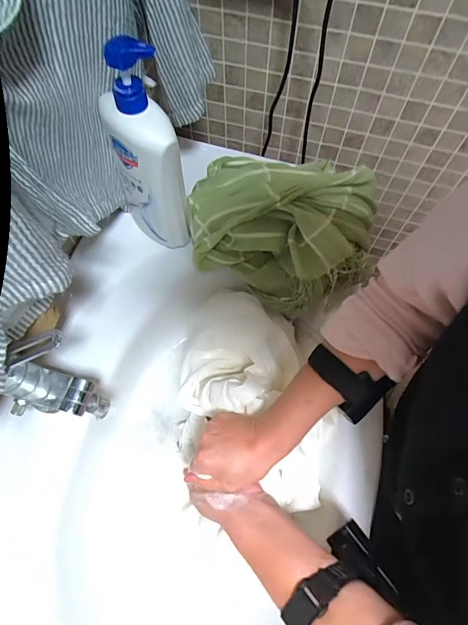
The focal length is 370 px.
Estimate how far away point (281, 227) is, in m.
0.47
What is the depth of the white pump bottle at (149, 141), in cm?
47.2
